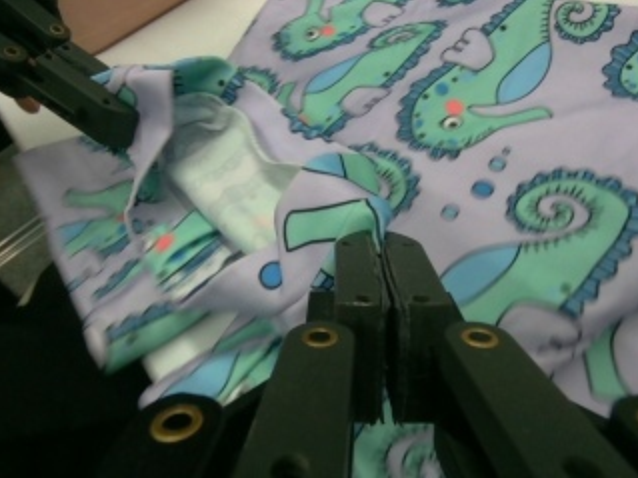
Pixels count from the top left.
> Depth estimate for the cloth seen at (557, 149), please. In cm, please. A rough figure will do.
roughly 17cm
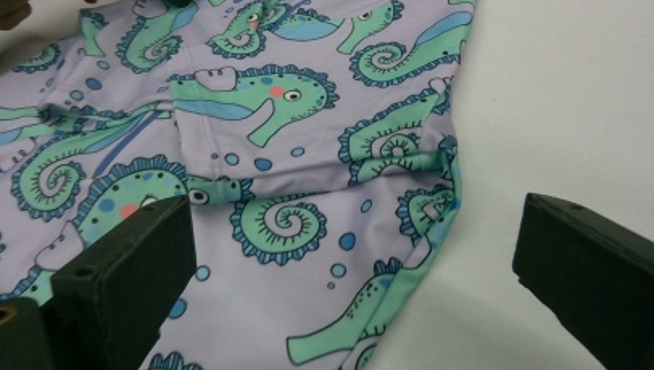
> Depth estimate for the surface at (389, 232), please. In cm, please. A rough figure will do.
roughly 14cm
